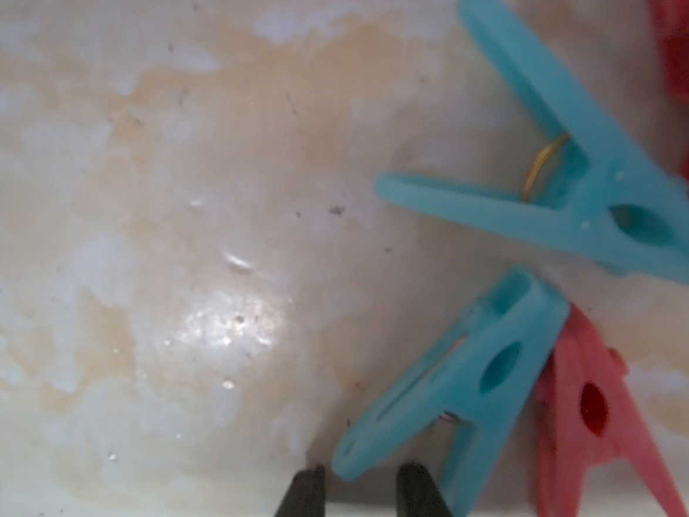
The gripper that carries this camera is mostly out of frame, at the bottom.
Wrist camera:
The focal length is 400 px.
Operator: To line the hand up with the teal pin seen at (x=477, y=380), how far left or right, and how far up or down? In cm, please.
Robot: Right 1.8 cm / up 3.8 cm
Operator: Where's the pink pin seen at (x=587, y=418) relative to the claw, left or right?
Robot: Right
